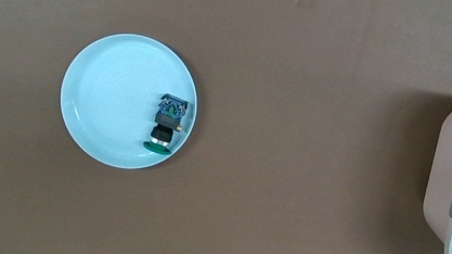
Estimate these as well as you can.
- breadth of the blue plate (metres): 0.185
